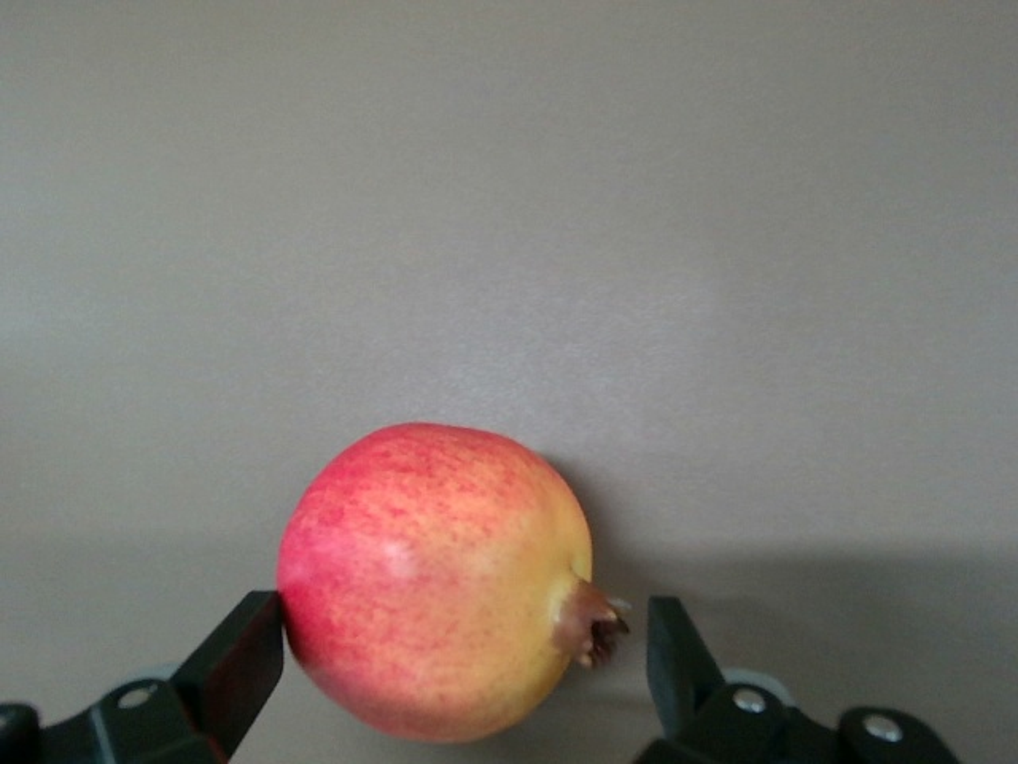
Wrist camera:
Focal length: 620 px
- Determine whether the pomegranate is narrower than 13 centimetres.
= yes
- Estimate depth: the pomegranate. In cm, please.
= 12.8
